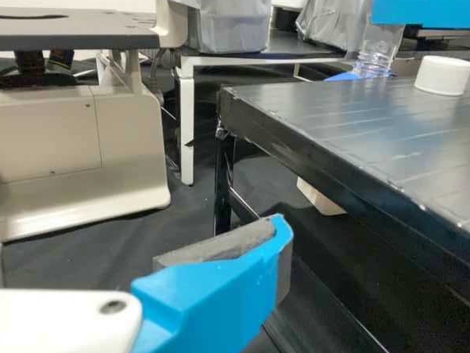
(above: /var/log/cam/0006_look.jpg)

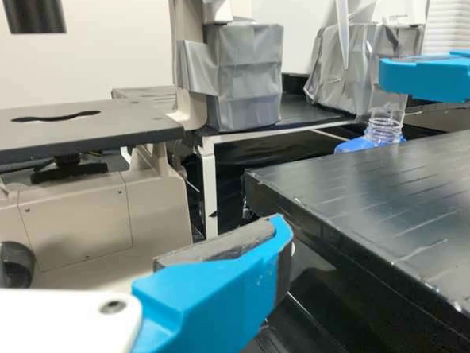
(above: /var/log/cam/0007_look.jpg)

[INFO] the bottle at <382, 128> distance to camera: 35.7 centimeters
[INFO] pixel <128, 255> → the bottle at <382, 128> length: 29.4 centimeters
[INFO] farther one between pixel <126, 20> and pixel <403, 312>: pixel <126, 20>
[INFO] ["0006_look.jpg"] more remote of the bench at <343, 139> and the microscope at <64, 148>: the microscope
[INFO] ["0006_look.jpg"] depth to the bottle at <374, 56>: 34.3 centimeters
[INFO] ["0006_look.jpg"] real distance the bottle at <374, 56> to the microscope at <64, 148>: 30.9 centimeters
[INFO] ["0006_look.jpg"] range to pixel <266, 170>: 46.5 centimeters
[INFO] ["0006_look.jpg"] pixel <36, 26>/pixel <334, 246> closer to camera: pixel <36, 26>
